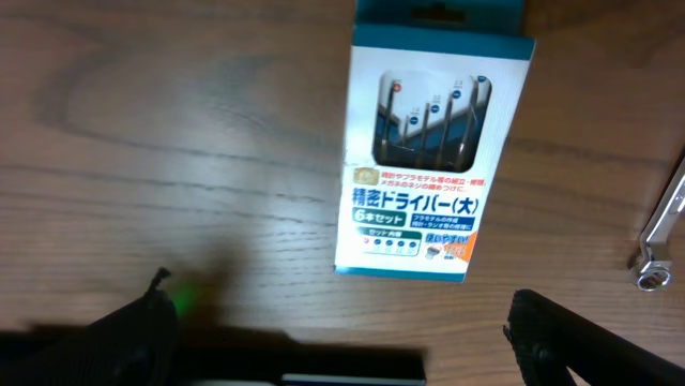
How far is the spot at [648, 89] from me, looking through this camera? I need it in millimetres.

Its depth is about 170 millimetres.

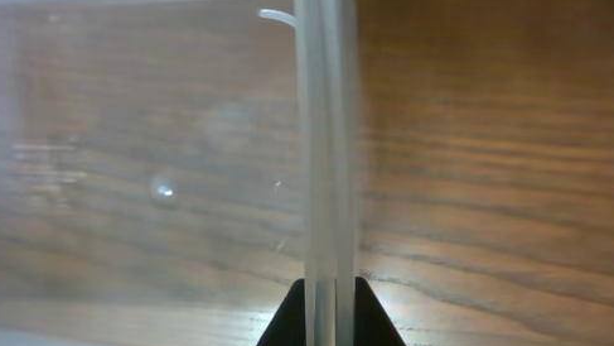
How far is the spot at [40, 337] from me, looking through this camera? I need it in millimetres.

Its depth is about 238 millimetres.

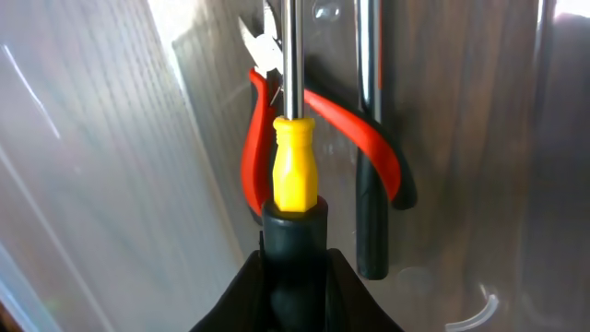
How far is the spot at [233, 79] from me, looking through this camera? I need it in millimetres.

Its depth is about 149 millimetres.

